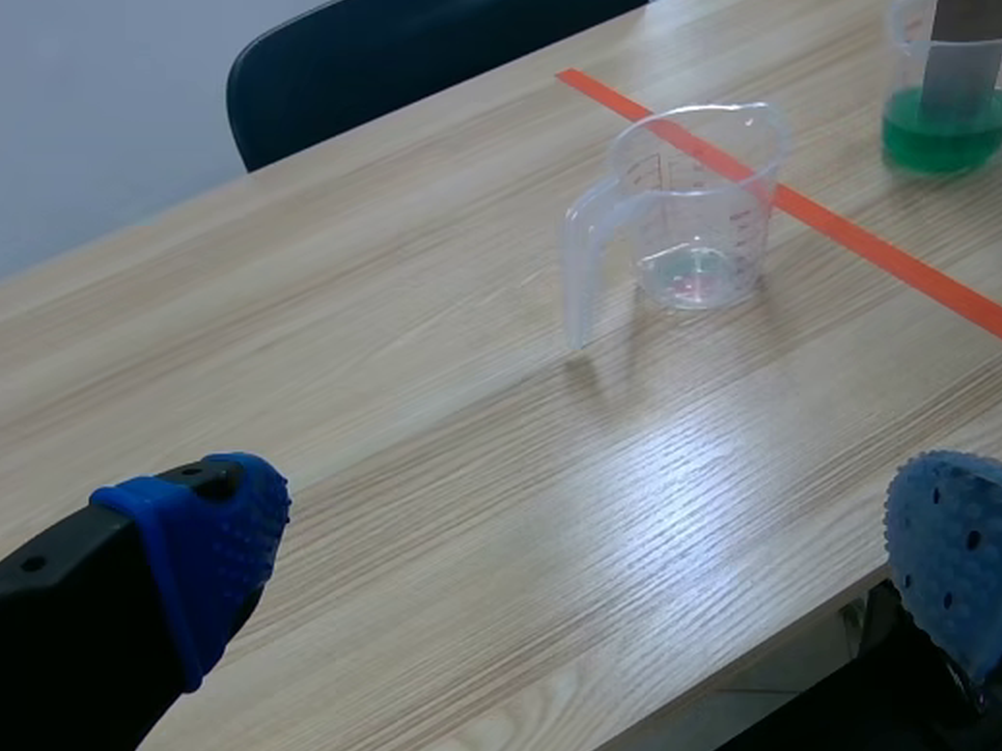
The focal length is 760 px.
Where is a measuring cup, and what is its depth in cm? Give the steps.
Pixel: (690, 219)
Edge pixels: (565, 246), (774, 184)
Size in pixels = √((774 - 565)² + (246 - 184)²) = 218 px
Physical size ≈ 11.1 cm
Distance from the camera = focal length · physical size / size in pixels = 760 · 11.1 / 218 = 38.7 cm
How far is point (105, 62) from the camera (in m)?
0.840
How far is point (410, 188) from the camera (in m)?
0.596
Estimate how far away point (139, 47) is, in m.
0.876
